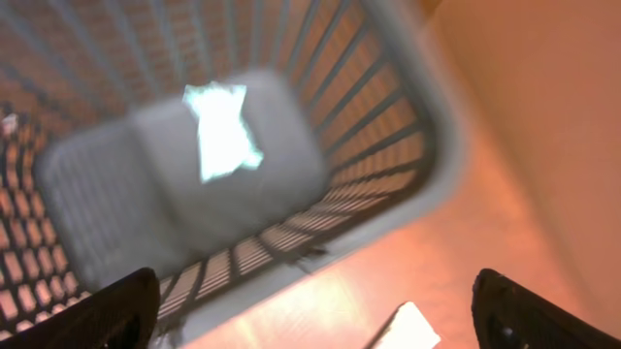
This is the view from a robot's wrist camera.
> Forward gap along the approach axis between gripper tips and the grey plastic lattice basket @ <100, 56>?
27.4 centimeters
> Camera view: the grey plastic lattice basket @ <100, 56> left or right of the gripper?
left
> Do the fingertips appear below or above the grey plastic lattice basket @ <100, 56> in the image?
below
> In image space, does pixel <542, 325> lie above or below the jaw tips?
below
